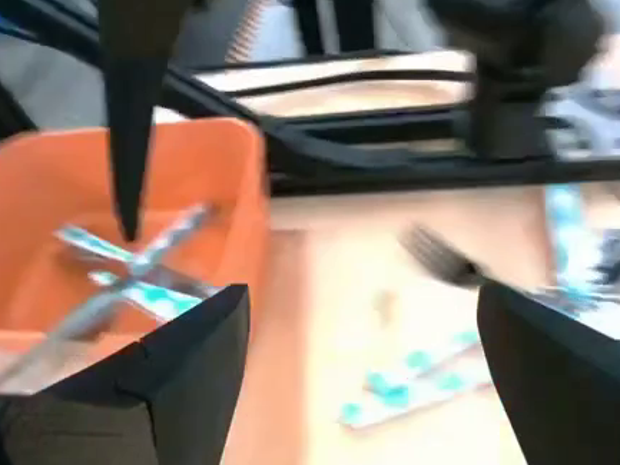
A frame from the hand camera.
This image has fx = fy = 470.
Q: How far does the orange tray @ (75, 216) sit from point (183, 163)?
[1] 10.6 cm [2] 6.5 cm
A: 1
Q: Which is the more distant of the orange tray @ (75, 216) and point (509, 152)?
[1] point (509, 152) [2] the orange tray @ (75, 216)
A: 2
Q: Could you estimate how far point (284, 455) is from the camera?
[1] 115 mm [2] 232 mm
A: 2
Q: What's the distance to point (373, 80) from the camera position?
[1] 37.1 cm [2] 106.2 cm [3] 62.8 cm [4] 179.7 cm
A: 1
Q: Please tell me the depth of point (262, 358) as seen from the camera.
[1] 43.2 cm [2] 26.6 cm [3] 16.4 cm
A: 2
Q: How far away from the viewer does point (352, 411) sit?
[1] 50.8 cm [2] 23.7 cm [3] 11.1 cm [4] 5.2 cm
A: 2
